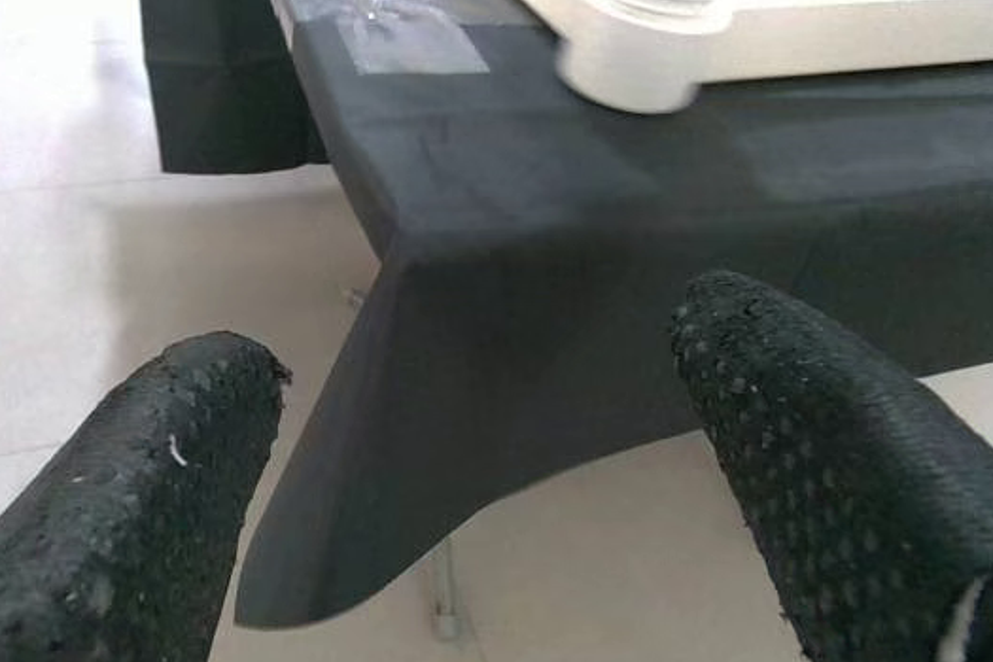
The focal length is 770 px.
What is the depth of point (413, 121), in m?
0.294
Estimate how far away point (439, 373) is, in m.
0.264
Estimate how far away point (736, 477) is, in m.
0.086
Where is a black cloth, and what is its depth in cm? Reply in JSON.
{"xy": [876, 504], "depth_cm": 6.4}
